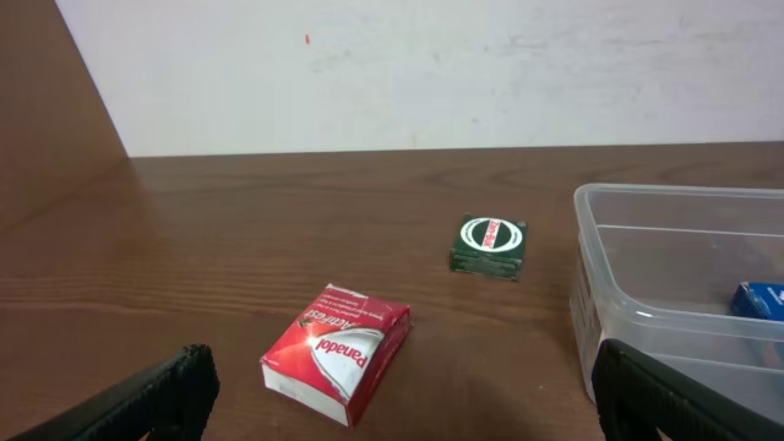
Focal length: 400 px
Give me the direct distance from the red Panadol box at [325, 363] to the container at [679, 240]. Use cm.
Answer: 27.8 cm
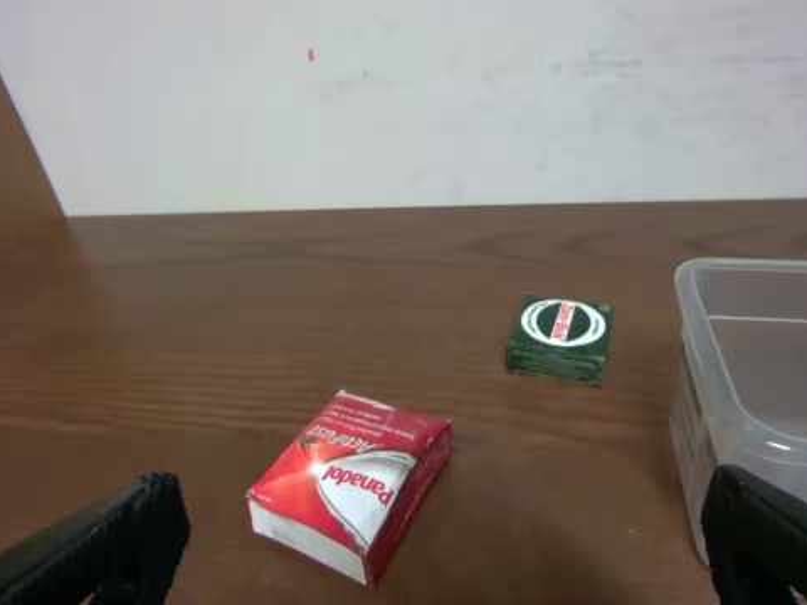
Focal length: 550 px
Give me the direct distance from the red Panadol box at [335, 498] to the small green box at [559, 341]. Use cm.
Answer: 17.4 cm
